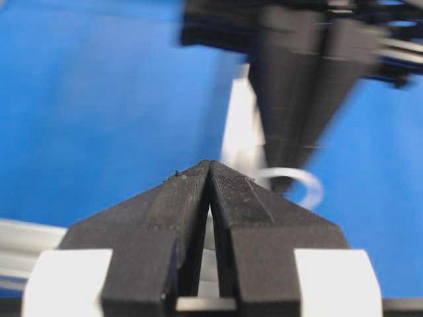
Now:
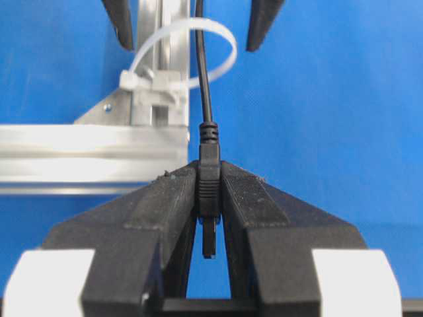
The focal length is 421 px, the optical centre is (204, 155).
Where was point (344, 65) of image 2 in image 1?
[402, 216]
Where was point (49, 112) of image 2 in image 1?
hidden
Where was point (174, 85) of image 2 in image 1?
hidden
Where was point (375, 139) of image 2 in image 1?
out of view
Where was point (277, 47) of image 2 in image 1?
[340, 193]
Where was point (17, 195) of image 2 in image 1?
hidden
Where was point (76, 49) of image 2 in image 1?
[162, 174]
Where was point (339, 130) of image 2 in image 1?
[398, 277]
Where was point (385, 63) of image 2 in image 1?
out of view
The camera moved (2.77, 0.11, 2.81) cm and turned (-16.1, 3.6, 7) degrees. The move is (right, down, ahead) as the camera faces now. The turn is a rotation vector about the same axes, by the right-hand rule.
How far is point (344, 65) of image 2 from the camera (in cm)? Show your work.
Match in image 1: (402, 216)
Lens distortion: small
Without the rotation = (402, 216) rotated by (16.1, -3.6, -7) degrees = (370, 75)
Disparity in x = 370 − 344 = 26 px
Pixels from centre = 370 − 204 = 166 px
Depth = (focal length × move right − pixels from centre × move ahead) ÷ disparity = (421 × 2.77 − 166 × 2.81) ÷ 26 = (1166.17 − 466.46) ÷ 26 = 699.71 ÷ 26 = 26.9 cm
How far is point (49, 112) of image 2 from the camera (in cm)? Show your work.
Match in image 1: hidden, so can't triangulate
Estimated depth ≈ 23.7 cm
